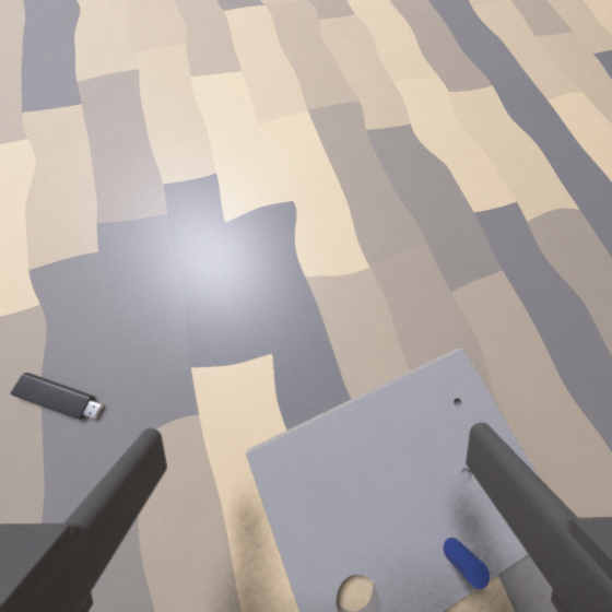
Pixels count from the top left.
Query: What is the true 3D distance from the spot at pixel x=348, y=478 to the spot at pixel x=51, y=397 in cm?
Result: 16.9
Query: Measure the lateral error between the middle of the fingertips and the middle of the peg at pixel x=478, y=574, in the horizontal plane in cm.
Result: 9.5
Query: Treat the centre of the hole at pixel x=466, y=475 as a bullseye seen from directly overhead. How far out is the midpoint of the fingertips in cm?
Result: 9.1
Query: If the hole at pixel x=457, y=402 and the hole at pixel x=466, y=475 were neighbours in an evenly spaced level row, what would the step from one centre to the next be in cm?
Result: 3.7
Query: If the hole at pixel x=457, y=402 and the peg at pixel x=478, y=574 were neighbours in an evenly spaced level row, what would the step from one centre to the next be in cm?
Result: 7.1
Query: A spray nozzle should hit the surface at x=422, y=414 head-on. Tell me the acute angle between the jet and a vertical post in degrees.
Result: 0
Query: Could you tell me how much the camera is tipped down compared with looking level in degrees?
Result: 73
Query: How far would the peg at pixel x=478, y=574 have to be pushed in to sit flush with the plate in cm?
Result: 1.9
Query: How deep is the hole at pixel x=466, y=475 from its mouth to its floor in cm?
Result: 0.3
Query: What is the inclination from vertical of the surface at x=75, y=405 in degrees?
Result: 90
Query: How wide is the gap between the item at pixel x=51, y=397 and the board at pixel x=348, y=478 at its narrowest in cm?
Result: 8.7
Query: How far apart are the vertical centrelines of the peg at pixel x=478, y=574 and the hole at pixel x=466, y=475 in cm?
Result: 3.5
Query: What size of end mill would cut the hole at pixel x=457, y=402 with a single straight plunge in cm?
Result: 0.5
